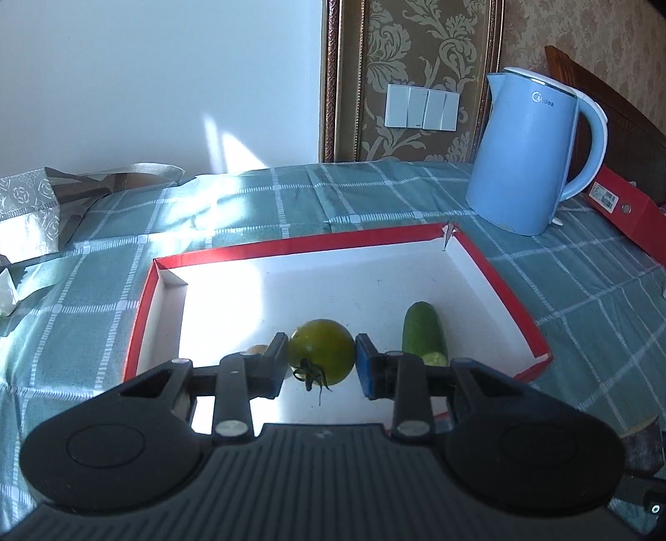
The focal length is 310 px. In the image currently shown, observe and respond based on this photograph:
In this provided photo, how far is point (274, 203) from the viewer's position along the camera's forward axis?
411mm

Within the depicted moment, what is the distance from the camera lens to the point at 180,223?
368 mm

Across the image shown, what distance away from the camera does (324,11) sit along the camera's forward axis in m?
0.39

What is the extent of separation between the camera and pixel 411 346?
0.681 ft

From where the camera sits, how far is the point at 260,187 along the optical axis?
441mm

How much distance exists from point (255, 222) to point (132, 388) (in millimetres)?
315

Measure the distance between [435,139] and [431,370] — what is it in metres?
0.63

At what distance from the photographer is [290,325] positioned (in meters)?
0.25

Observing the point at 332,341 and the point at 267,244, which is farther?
the point at 267,244

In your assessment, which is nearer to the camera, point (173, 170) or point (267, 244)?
point (267, 244)

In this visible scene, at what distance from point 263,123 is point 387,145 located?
0.26 metres

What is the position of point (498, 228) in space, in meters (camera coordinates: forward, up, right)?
(0.394, 0.051, 0.253)

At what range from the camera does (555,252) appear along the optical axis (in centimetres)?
35.4

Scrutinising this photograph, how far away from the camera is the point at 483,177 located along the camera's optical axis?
39.5 cm

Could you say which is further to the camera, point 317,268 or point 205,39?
point 205,39

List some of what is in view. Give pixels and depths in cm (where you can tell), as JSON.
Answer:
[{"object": "small yellowish fruit", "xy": [258, 348]}, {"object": "green tomato", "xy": [321, 352], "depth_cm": 13.5}, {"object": "red-rimmed white tray", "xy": [478, 319], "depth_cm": 25.9}]

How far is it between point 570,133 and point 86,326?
0.62 metres

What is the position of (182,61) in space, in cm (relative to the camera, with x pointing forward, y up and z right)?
(45.5, 38.5, -26.6)
